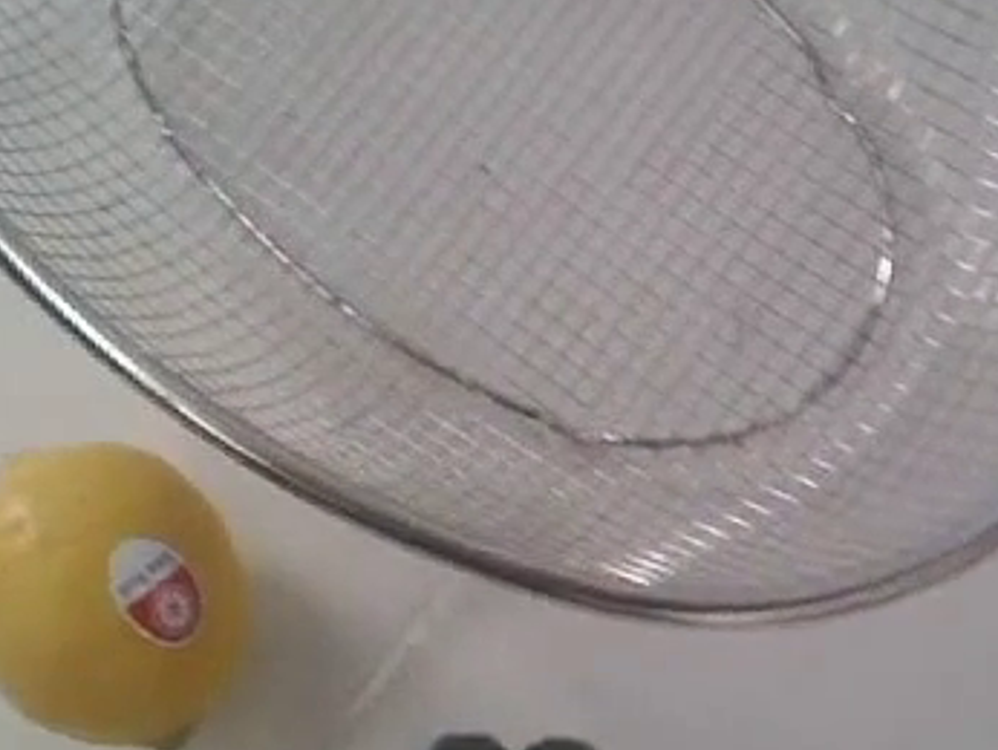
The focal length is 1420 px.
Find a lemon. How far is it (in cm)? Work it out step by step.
Position in the image: (102, 598)
Endpoints: (3, 693), (201, 495)
Size in pixels = sqrt((201 - 3)^2 + (693 - 495)^2) = 280 px
Actual size: about 5.4 cm
Distance from the camera = focal length * actual size / size in pixels = 1420 * 5.4 / 280 = 27.4 cm
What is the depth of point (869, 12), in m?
0.34
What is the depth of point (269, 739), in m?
0.32
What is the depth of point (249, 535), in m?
0.33
